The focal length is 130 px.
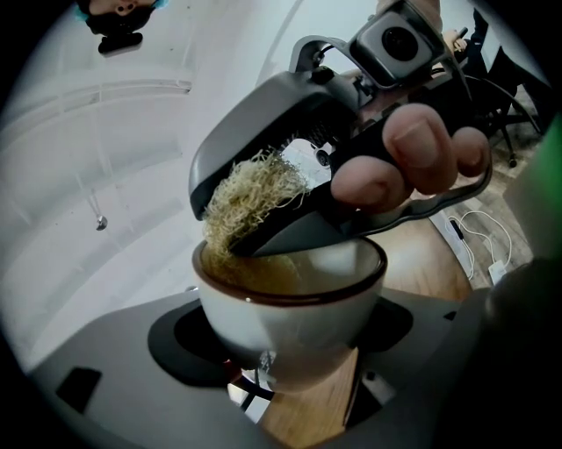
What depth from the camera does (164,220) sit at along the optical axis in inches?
103.97

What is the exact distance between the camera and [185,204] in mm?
2858

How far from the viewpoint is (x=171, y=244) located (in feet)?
9.874

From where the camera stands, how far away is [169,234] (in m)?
2.859

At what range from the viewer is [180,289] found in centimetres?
362.9

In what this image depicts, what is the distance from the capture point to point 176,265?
3.309 m
